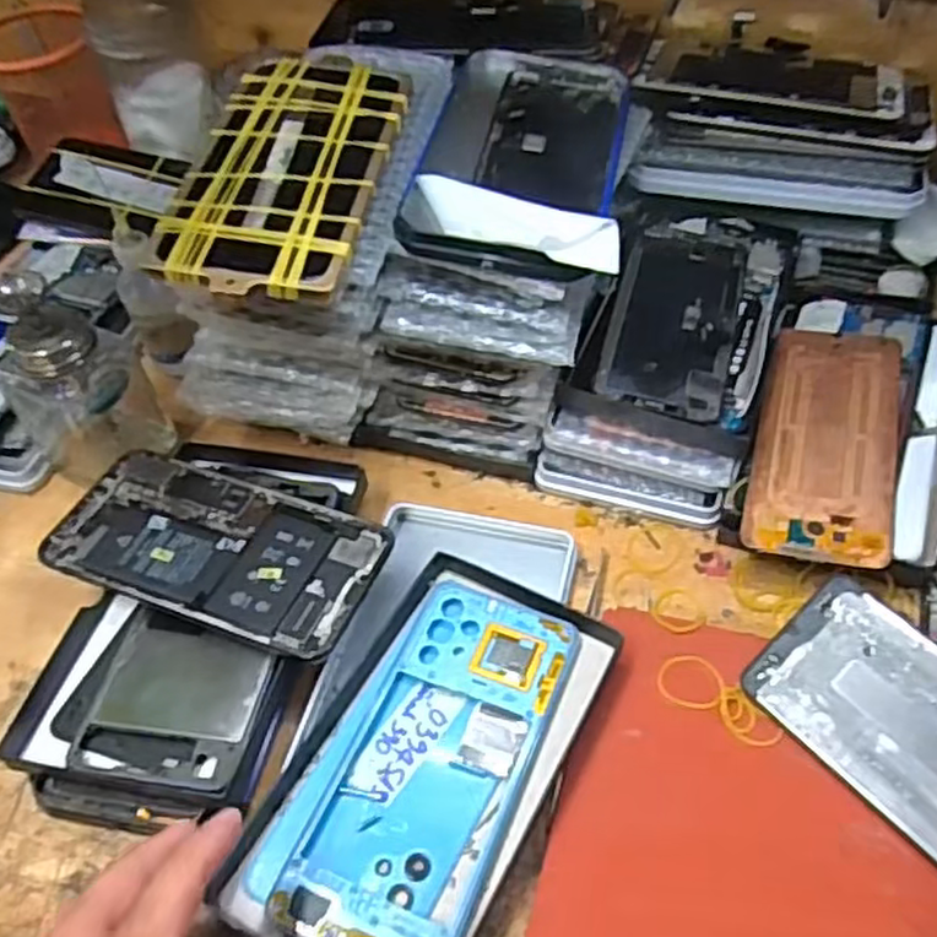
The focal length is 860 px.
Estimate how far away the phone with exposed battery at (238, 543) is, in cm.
41.2
